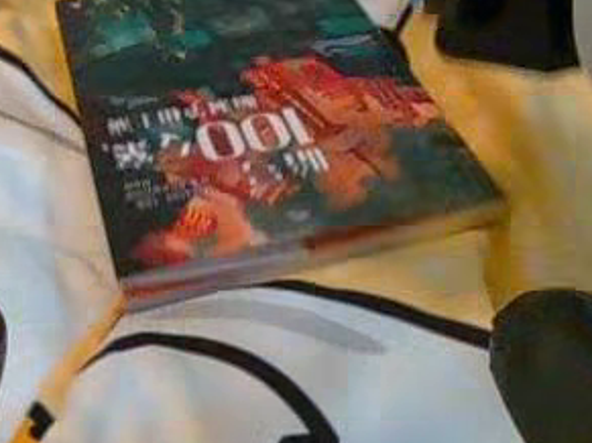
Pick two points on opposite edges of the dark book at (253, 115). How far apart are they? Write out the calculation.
Actual span ≈ 13.9 cm
Edges: (88, 154), (415, 78)
Span in pixels = √((415 − 88)² + (154 − 78)²) = 336 px
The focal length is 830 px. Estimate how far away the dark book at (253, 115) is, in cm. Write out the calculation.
Depth = focal length × actual span ÷ span in pixels = 830 × 13.9 ÷ 336 = 34.3 cm
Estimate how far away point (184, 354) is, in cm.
26.1
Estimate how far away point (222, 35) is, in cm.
37.5
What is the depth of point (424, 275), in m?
0.28
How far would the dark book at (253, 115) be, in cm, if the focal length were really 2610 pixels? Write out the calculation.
Depth = focal length × actual span ÷ span in pixels = 2610 × 13.9 ÷ 336 = 108.0 cm
